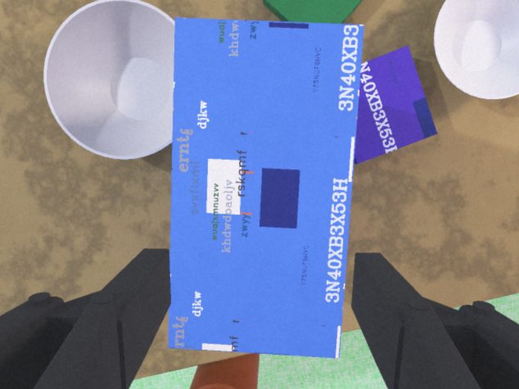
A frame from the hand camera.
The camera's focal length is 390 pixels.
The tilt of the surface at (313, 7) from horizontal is 0 deg.
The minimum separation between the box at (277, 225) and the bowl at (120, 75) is 2.1 centimeters.
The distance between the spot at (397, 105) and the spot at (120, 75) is 30.8 centimeters.
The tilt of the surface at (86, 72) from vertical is 44 deg.
